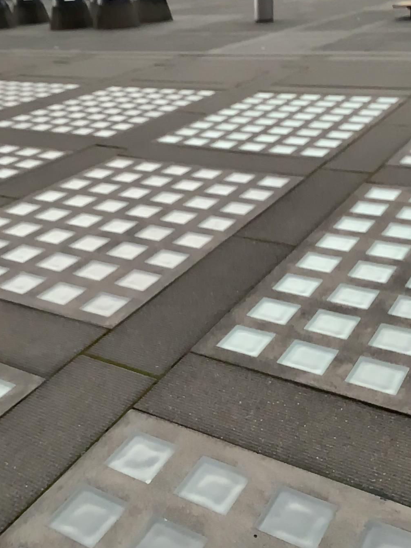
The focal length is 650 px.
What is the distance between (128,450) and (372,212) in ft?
7.61

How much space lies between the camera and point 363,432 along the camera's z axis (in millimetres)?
2178

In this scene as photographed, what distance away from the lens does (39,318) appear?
117 inches

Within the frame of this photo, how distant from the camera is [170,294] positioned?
3.13 m

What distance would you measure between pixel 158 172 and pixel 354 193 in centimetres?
150

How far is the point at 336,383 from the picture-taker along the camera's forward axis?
2435 millimetres

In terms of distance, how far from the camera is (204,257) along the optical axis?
348cm

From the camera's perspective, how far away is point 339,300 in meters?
2.99

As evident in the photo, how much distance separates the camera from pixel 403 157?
15.6ft

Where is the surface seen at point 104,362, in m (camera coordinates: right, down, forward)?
(-0.41, 0.35, 2.64)

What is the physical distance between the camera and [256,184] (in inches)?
177

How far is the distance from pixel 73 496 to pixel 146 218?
229cm

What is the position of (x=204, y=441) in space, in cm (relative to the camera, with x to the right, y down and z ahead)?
(0, 55, 219)

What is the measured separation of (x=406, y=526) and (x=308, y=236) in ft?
6.56

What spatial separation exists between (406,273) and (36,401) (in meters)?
1.82

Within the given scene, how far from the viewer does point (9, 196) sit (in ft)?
15.0

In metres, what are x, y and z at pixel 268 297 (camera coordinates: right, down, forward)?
(0.29, 0.11, 3.06)

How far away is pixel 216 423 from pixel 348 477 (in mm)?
474
